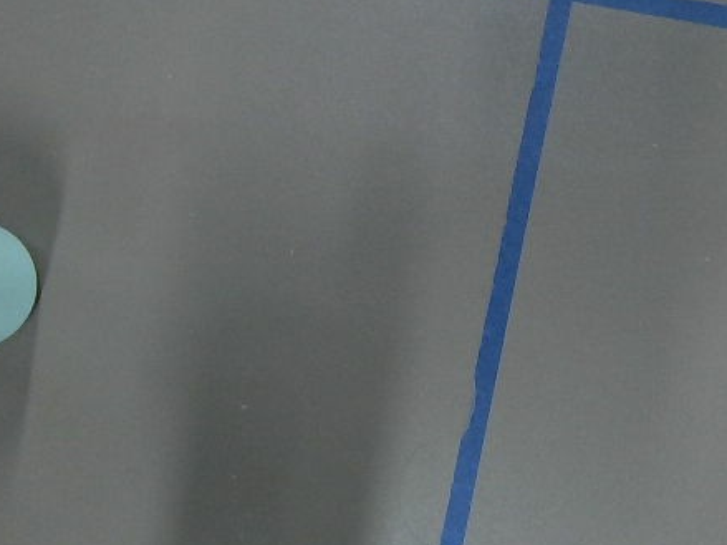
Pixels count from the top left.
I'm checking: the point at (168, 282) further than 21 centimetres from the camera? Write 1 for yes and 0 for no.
1
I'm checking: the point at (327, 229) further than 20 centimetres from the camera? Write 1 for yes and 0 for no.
1
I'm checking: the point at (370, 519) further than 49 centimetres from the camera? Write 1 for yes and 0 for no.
0
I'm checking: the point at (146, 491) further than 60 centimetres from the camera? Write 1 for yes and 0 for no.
0
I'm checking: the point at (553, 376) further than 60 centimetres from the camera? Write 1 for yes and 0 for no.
0
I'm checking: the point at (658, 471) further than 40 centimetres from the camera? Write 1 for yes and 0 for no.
0
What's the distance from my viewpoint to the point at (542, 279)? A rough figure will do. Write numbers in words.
Thirty-four centimetres.
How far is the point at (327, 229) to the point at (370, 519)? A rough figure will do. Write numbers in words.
Thirteen centimetres.
